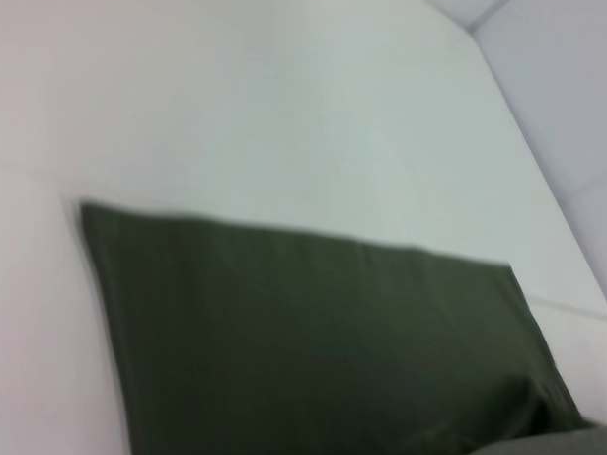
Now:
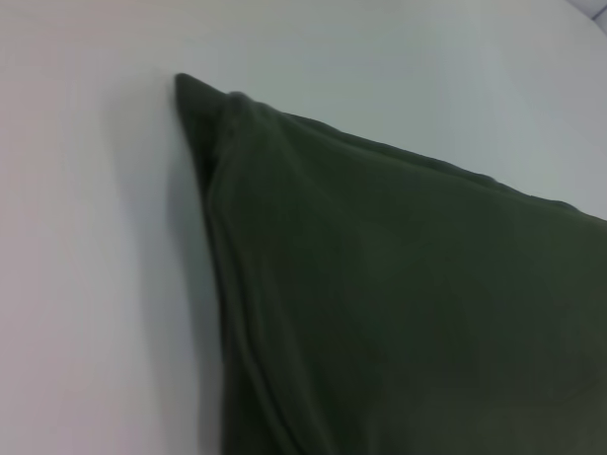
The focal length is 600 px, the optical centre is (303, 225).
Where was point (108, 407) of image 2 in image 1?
out of view
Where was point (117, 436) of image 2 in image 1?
out of view
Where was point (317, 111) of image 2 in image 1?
[211, 209]
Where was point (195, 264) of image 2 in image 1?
[106, 378]
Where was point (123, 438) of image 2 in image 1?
out of view
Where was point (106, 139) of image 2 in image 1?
[31, 279]
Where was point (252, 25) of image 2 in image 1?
[154, 133]
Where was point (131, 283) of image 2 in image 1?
[56, 406]
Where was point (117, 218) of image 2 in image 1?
[43, 350]
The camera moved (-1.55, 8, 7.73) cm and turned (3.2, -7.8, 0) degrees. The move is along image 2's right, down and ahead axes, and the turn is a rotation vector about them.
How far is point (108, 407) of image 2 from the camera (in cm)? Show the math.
Same point in image 1: out of view, so can't triangulate
Estimated depth ≈ 18.5 cm
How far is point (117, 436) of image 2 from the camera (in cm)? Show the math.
Same point in image 1: out of view, so can't triangulate
Estimated depth ≈ 18.2 cm
